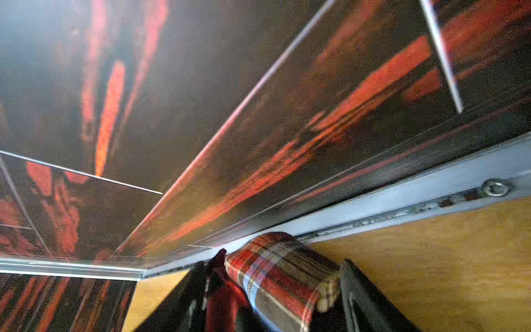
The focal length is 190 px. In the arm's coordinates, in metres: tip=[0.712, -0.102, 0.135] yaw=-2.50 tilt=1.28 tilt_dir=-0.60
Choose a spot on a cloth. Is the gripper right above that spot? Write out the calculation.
Cloth: at (281, 273)
Spot straight below the gripper: (320, 278)
Offset right in the image ≈ -0.032 m
Offset up in the image ≈ 0.006 m
Image right, in the arm's axes = (cos(yaw), sin(yaw)) = (cos(-2.50), sin(-2.50)) = (-0.801, -0.598)
Image up, in the arm's axes = (-sin(yaw), cos(yaw)) = (0.598, -0.801)
Move = offset right · image right + offset up · image up = -0.032 · (-0.801, -0.598) + 0.006 · (0.598, -0.801) = (0.029, 0.014) m
Target = tip + move = (0.712, -0.102) + (0.029, 0.014) = (0.741, -0.088) m
Distance to move = √(0.029² + 0.014²) = 0.032 m
Lined up (within 0.02 m)? 0.032 ≥ 0.02, so no
